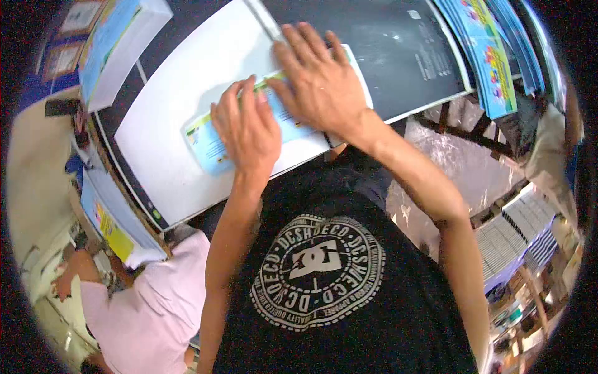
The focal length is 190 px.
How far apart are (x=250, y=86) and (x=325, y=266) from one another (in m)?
0.269

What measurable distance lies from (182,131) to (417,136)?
119.6cm

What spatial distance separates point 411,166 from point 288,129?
0.182 metres

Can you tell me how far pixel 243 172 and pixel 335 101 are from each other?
6.46 inches

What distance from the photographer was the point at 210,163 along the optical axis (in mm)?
322

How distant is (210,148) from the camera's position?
304 mm

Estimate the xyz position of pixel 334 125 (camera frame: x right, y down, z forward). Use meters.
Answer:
(0.043, -0.072, 0.218)

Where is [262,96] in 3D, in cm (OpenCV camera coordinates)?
(-5.1, -12.5, 24.4)

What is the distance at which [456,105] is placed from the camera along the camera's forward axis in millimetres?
829

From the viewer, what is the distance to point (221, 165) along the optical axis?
0.322 metres

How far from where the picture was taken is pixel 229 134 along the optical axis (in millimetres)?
257

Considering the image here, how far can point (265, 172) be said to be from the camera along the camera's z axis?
28.1 centimetres

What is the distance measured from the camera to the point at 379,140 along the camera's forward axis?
215 millimetres

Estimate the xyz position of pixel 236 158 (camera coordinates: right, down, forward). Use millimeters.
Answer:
(-92, -41, 272)

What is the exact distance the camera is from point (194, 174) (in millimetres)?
358

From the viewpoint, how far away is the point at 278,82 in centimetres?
22.7
